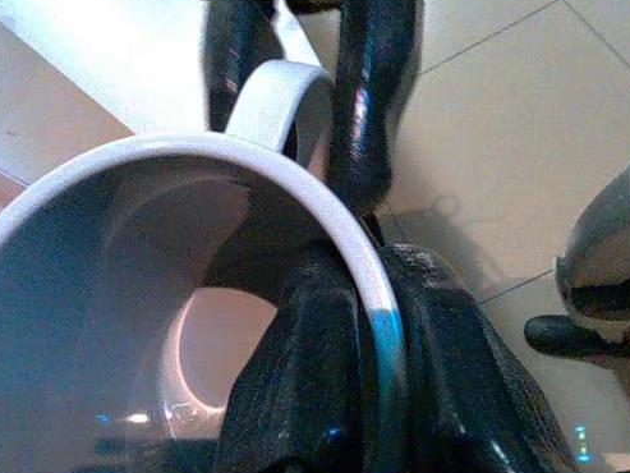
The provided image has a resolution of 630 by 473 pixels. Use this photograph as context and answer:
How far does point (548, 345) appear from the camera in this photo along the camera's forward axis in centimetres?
71.7

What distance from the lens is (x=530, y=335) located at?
0.726 metres

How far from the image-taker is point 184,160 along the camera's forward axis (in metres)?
0.090

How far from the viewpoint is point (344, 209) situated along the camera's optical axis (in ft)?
0.261

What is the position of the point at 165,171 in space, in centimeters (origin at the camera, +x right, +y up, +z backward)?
(-2.8, 1.2, -9.7)

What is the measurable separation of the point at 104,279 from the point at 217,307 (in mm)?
34

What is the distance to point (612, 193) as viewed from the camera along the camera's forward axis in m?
0.419

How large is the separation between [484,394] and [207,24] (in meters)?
0.121

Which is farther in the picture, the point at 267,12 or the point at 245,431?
the point at 267,12

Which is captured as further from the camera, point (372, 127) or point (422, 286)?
point (372, 127)

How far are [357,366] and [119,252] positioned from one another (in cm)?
7.2

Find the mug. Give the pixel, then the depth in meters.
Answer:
(64, 340), 0.113 meters

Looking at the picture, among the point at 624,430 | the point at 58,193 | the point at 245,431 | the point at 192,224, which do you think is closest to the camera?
the point at 245,431

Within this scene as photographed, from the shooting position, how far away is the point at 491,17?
934 millimetres

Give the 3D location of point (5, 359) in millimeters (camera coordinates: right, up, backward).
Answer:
(-60, -24, -101)

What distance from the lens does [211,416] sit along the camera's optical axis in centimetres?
14.1

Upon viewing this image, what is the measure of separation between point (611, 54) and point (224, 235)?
0.910m

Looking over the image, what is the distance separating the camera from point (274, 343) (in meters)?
0.069
